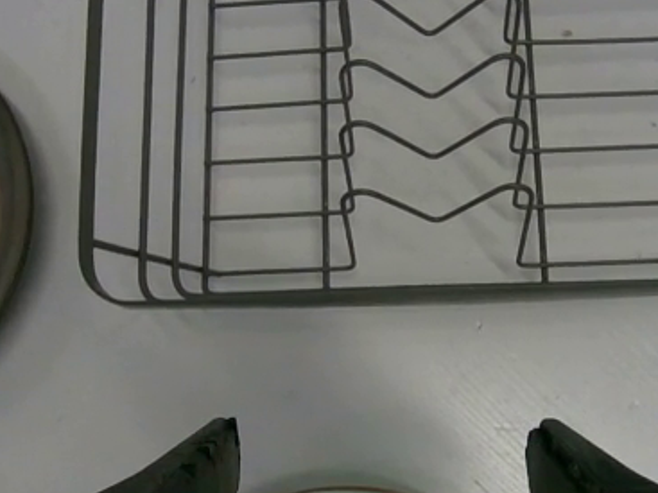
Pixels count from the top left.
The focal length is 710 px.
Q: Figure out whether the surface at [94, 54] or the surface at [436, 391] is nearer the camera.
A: surface at [94, 54]
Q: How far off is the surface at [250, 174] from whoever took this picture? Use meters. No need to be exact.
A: 0.39
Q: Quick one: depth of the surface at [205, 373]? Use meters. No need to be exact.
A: 0.37
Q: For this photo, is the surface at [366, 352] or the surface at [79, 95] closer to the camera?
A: surface at [366, 352]
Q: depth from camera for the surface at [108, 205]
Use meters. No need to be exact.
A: 0.40
